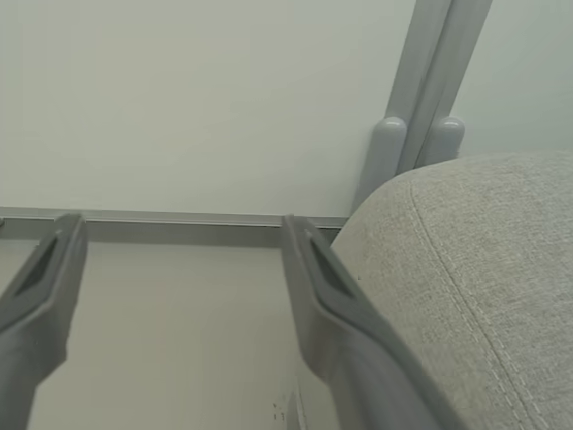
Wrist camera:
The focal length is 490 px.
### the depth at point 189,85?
It's 546 millimeters away.

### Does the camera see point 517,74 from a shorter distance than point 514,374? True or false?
False.

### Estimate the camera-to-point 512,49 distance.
583 millimeters.

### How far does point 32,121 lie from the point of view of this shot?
It's about 538 millimeters away.

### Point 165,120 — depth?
The camera is 567 millimeters from point 165,120.

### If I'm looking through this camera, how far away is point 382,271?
Close to 315 millimeters.

